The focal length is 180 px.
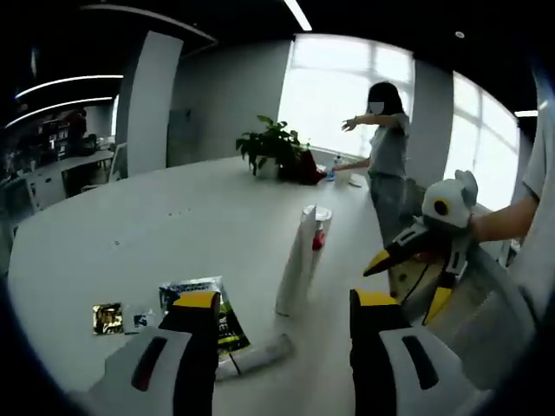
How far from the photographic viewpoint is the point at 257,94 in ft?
7.689

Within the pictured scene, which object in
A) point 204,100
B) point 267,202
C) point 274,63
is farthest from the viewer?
point 204,100

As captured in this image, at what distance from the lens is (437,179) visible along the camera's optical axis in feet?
5.757

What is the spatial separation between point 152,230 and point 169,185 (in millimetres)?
402

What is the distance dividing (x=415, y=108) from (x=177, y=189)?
2.643m

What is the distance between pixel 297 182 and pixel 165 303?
0.926 m

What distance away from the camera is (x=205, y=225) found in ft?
1.551

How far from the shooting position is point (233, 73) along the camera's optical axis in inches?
91.73

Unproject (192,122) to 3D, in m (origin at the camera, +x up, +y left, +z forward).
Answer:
(1.571, 1.621, 2.839)

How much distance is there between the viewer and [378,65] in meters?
1.644

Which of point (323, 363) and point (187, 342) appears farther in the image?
point (323, 363)

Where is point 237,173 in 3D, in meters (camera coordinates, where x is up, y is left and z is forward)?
(0.202, 0.258, 1.046)

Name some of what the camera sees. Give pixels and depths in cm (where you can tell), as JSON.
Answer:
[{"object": "person", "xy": [388, 143]}, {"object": "white table", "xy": [130, 234], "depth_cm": 35.7}, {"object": "red collar", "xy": [320, 227], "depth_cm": 24.2}, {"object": "smaller white tube", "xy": [257, 355], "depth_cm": 16.6}, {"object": "tall white tube", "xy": [293, 264], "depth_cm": 18.4}, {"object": "potted plant", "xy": [273, 146], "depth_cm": 92.3}]

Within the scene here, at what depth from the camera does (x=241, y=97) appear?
2434 mm

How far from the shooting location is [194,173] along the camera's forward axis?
943 mm

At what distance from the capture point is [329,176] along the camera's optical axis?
1233 millimetres

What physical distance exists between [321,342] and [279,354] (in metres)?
0.073
